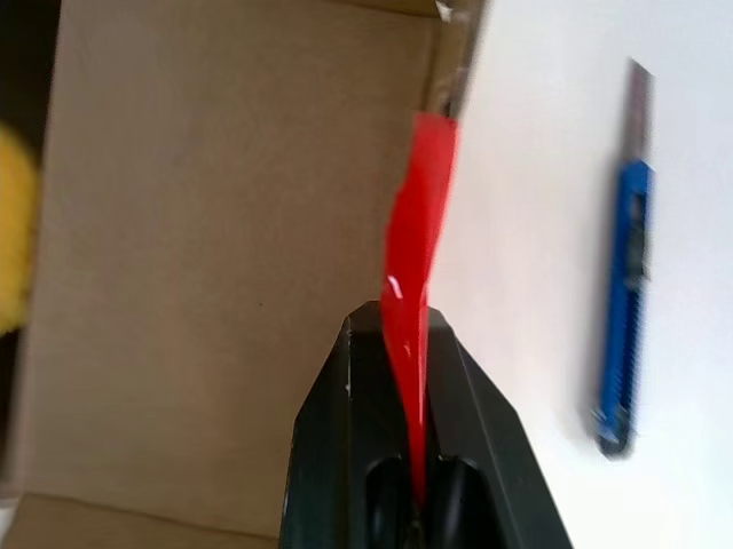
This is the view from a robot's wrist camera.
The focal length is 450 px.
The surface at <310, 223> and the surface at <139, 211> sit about 64 mm from each other.
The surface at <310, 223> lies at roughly 164 mm from the camera.
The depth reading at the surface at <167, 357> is 171 mm.
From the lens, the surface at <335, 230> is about 163 mm away.
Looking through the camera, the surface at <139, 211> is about 165 mm away.
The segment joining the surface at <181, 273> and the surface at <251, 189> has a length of 41 mm.
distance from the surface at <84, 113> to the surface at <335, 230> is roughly 100 mm
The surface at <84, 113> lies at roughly 160 mm from the camera.
